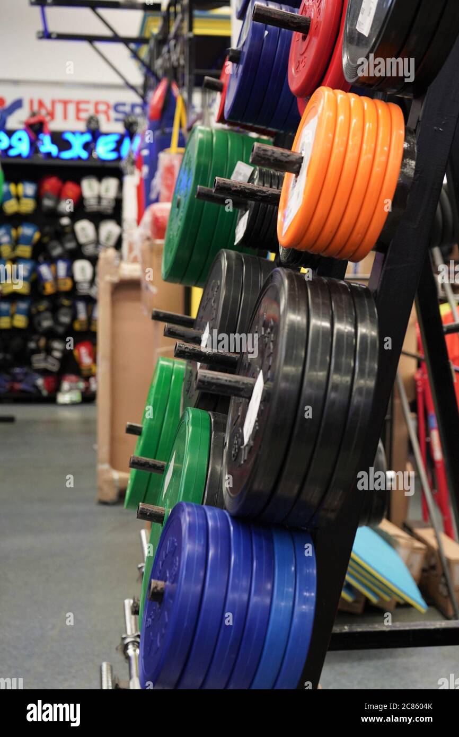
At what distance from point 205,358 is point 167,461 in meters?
0.45

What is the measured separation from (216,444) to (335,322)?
47cm

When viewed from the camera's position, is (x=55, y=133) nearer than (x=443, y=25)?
No

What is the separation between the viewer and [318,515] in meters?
1.19

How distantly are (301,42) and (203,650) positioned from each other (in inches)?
45.9

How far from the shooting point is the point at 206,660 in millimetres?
1174

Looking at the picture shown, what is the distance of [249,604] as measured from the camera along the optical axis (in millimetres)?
1163

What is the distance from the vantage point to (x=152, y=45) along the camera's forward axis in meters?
5.29

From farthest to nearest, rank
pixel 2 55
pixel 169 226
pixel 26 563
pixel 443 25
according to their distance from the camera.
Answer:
pixel 2 55, pixel 26 563, pixel 169 226, pixel 443 25

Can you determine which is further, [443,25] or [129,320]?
[129,320]

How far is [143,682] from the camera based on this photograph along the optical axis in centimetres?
130

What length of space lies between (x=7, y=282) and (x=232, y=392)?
759 centimetres

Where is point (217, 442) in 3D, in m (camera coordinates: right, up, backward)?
(-0.03, -0.16, -1.49)

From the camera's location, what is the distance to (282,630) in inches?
45.7

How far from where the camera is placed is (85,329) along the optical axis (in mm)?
8648

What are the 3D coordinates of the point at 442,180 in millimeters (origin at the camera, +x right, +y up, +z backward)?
(368, 324, -1220)

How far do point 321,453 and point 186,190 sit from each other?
1.16m

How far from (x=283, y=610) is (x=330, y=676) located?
4.15 ft

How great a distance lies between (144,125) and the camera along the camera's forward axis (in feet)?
19.2

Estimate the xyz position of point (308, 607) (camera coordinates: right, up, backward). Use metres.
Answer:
(0.13, -0.40, -1.17)

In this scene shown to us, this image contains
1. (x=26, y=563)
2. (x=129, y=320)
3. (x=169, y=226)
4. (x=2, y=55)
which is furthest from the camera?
(x=2, y=55)

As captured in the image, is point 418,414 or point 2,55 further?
point 2,55

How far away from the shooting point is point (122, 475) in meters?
4.11
